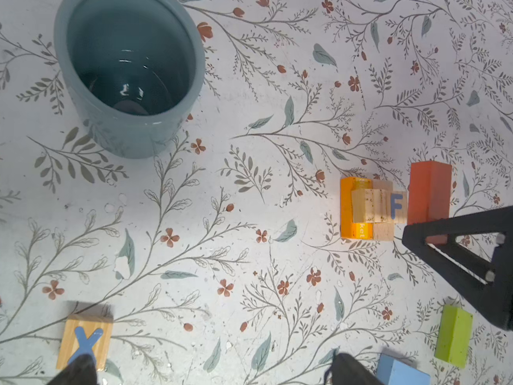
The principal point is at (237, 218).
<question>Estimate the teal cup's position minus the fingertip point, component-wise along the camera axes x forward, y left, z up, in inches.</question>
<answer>(3.9, 2.4, 6.4)</answer>
